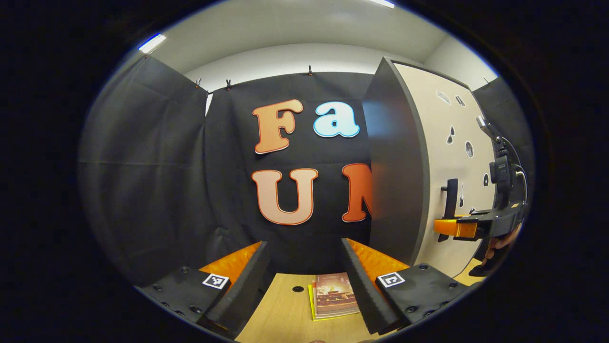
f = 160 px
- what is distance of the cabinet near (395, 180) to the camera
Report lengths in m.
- 0.348 m.
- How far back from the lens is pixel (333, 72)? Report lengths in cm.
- 74.3 cm.
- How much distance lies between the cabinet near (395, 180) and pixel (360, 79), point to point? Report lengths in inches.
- 30.1 in.
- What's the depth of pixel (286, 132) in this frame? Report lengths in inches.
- 27.7 in.
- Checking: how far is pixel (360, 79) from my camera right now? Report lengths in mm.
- 711 mm.
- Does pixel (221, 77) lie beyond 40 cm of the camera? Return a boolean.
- True
